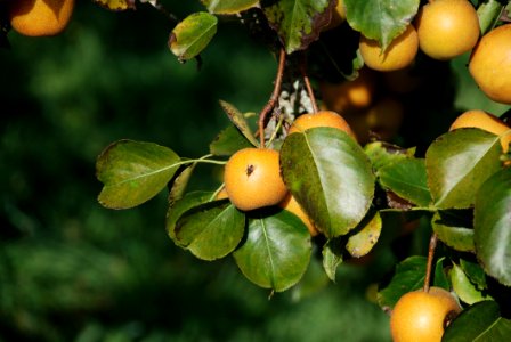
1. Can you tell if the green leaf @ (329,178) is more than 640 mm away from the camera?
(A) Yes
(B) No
A
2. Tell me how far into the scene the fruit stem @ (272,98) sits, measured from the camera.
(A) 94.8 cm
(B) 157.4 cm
A
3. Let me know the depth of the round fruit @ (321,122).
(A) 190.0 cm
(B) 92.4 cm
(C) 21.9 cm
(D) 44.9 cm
B
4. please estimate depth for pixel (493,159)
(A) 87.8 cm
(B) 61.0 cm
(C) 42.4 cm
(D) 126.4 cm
A
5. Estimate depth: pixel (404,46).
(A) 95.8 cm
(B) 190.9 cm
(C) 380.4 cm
A
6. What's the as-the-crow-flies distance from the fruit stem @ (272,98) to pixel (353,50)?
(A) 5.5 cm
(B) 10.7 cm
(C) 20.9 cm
B
